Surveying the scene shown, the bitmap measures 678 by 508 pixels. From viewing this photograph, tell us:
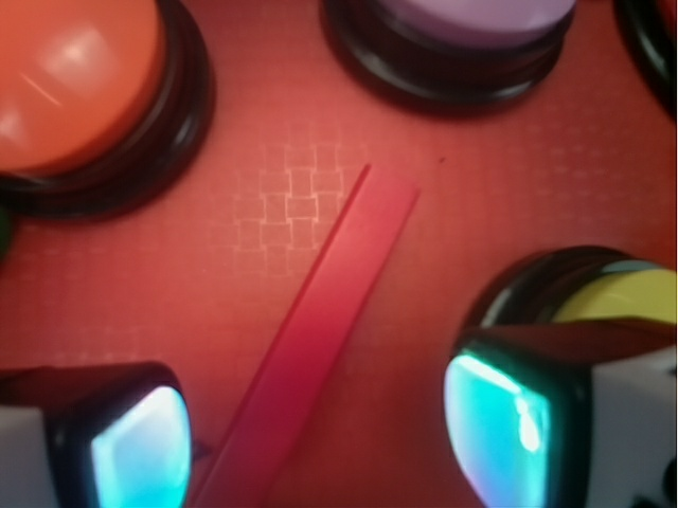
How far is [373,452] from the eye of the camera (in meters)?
0.103

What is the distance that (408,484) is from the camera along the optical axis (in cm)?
10.2

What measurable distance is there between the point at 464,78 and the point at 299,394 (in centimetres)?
9.9

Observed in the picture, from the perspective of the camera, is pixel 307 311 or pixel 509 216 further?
pixel 509 216

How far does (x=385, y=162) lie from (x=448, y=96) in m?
0.027

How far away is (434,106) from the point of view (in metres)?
0.115

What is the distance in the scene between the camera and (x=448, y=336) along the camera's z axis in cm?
10.7

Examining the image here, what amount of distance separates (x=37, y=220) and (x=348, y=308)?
4.03 inches

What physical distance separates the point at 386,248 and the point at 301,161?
4.6cm

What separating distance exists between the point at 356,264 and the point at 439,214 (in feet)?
0.148

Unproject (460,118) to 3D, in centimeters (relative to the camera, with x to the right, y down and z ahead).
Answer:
(4.6, -4.7, 11.5)

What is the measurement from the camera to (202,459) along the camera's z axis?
101 mm

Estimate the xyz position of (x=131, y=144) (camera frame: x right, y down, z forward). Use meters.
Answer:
(-0.049, -0.030, 0.087)

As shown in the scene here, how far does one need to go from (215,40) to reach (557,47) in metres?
0.117

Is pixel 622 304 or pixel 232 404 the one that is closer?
pixel 622 304

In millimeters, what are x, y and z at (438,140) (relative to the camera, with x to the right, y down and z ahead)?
(38, -39, 113)

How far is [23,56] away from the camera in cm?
7.3

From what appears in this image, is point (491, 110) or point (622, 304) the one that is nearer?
point (622, 304)

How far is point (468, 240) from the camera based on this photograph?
110mm

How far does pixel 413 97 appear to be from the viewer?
0.107m

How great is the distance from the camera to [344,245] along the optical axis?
3.18 inches
